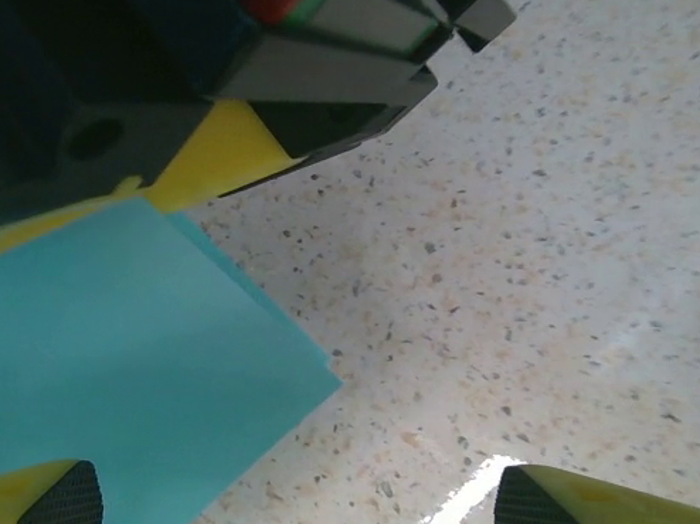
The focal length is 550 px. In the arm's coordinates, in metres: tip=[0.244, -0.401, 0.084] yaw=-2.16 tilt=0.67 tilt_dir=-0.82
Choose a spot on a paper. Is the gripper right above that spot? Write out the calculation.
Paper: pixel (99, 344)
Spot straight below the gripper: (254, 445)
Error right in the picture: about -0.046 m
Error up in the picture: about 0.029 m
Picture right, in the arm's axes = (cos(yaw), sin(yaw)) = (cos(-2.16), sin(-2.16)) = (-0.556, -0.831)
Picture up, in the arm's axes = (-sin(yaw), cos(yaw)) = (0.831, -0.556)
Move = error right * picture right + error up * picture up = -0.046 * (-0.556, -0.831) + 0.029 * (0.831, -0.556) = (0.050, 0.022) m
Target = tip + move = (0.244, -0.401) + (0.050, 0.022) = (0.294, -0.379) m
Distance to move = sqrt(0.050^2 + 0.022^2) = 0.055 m
Lined up (within 0.02 m)? 0.055 >= 0.02, so no
